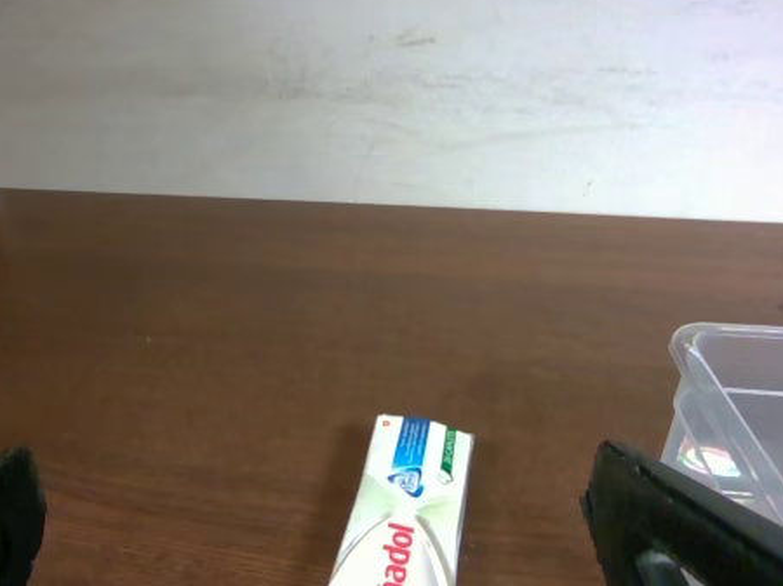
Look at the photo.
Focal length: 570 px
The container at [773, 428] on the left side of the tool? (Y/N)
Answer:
N.
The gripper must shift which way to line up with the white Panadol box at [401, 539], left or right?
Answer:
right
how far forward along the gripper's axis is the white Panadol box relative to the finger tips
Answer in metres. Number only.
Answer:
0.095
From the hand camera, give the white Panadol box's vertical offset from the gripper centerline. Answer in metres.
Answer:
down 0.135
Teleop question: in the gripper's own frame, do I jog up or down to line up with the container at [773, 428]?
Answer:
down
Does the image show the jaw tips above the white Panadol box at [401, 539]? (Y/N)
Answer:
Y.
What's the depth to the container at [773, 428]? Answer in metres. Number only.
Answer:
0.265
